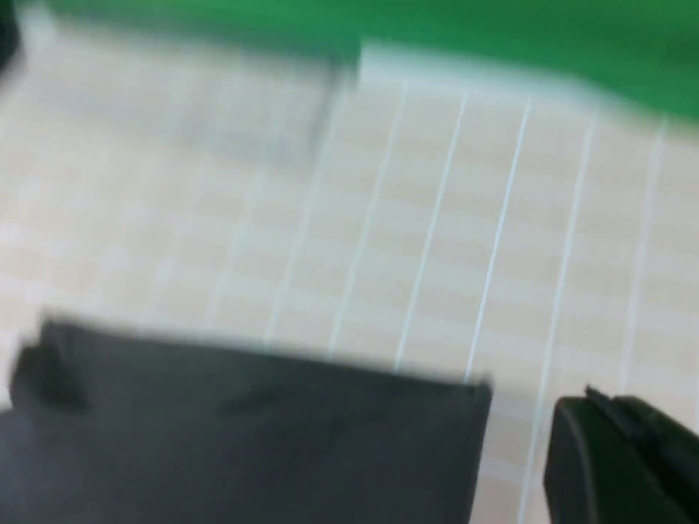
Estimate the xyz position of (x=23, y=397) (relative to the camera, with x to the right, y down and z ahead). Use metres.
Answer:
(-0.236, 0.098, 0.481)

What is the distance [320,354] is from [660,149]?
29.4 centimetres

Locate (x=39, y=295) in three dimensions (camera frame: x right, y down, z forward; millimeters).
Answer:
(-241, 26, 519)

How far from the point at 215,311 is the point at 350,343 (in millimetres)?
107

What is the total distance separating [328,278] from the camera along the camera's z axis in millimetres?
489

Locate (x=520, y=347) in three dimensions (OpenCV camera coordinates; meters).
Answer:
(0.116, 0.058, 0.446)

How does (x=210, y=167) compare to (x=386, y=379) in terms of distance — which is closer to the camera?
(x=386, y=379)

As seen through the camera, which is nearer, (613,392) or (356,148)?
(613,392)

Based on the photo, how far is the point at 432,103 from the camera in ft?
1.785

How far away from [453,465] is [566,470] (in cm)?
34.5

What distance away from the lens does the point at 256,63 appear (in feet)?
1.932

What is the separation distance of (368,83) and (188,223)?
0.626ft

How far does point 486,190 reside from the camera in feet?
1.636

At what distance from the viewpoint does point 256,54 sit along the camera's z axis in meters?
0.595

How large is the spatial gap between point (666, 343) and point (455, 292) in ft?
0.462

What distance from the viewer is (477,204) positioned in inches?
19.44

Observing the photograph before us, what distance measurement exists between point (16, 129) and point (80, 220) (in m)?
0.122

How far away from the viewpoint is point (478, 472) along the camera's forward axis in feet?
1.370

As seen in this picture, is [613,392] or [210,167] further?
[210,167]

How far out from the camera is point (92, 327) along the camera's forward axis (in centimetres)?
50.0

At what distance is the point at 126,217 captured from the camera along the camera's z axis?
53.9cm
